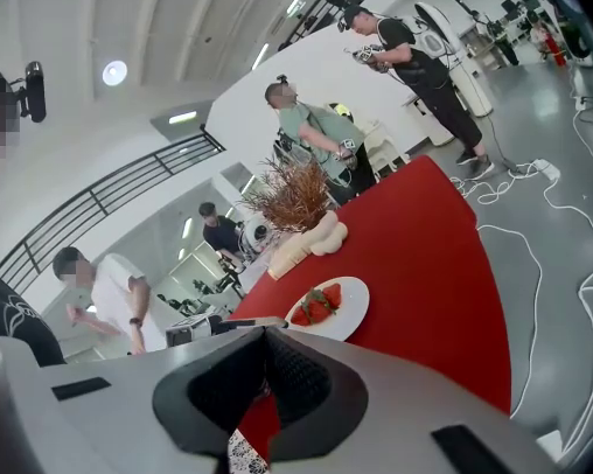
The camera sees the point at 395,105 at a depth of 204.6 cm.
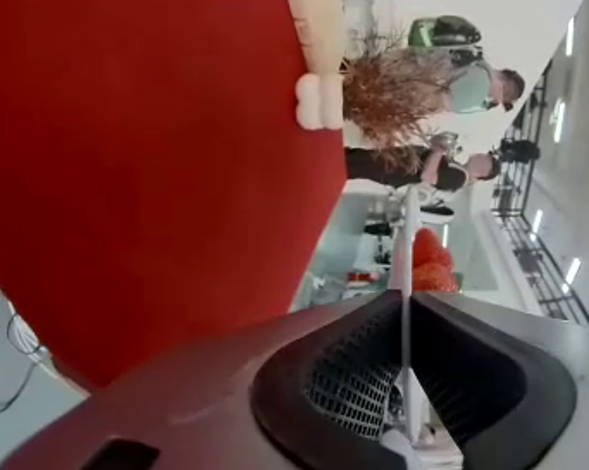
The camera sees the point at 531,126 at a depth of 317.0 cm.
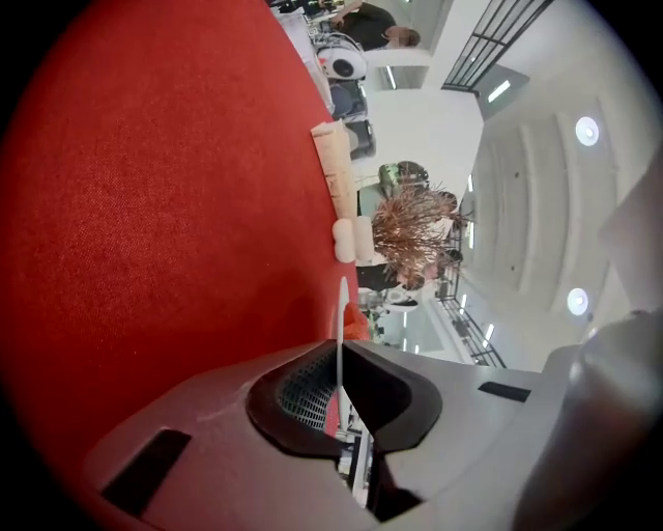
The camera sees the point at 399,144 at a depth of 228.0 cm.
